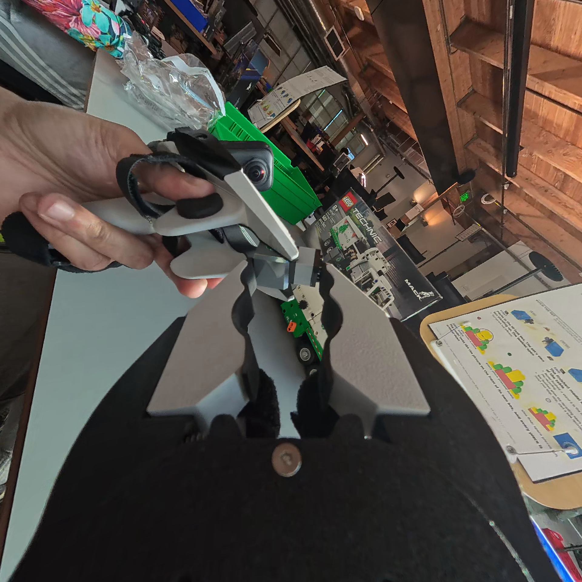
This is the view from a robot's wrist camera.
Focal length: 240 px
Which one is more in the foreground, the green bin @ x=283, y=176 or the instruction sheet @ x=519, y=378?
the instruction sheet
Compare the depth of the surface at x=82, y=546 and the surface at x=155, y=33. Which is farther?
the surface at x=155, y=33
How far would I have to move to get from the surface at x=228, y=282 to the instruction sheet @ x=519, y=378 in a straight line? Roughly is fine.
0.58 meters
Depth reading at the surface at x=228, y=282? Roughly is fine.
0.11 meters
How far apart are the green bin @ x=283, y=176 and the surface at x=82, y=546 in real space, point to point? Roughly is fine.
0.63 meters
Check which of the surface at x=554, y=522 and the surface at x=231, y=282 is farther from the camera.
the surface at x=554, y=522
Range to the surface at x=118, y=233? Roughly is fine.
0.15 meters
